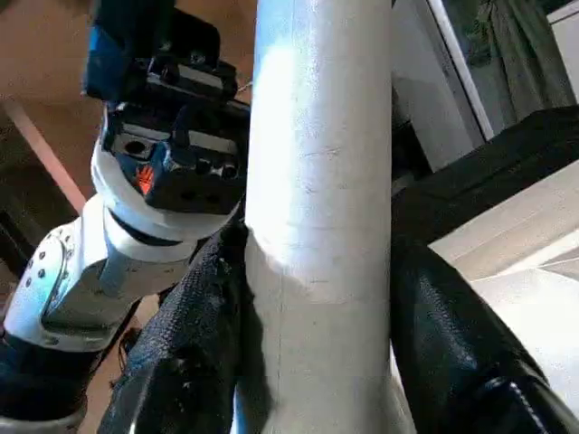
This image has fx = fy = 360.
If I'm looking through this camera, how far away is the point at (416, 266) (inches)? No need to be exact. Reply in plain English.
It's about 3 inches away.
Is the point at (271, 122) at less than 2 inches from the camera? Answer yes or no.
No.
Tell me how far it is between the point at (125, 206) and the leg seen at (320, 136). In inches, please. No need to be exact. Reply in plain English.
Somewhere around 5 inches.
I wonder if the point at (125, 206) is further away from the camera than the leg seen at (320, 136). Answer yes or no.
Yes.
